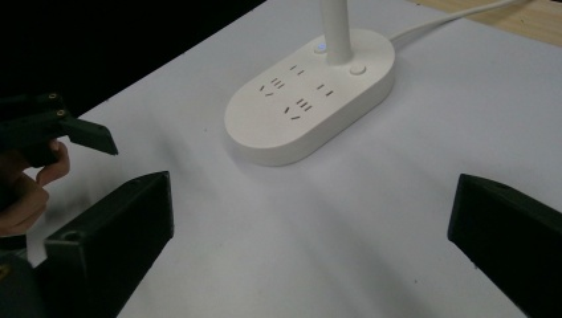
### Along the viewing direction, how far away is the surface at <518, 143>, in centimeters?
Close to 21.6 cm.

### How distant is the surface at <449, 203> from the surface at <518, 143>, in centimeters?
The distance is about 7.3 cm.

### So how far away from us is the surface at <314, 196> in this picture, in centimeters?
Approximately 24.0 cm.

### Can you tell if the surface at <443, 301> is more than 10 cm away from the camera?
Yes.

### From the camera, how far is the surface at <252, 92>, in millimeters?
About 291 mm.

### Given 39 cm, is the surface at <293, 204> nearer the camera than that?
Yes.

